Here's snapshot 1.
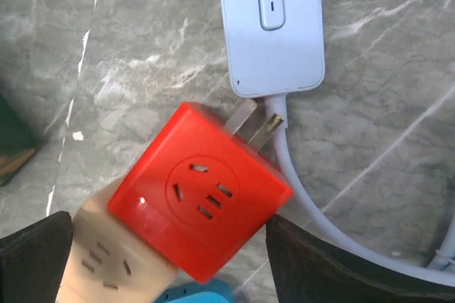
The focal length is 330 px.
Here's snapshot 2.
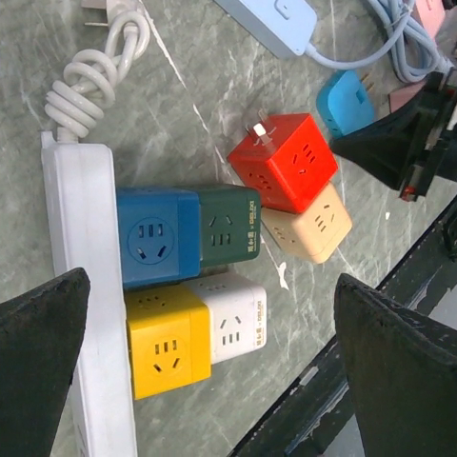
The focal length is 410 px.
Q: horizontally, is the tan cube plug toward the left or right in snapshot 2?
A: right
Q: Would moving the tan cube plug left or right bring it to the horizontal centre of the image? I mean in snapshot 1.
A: right
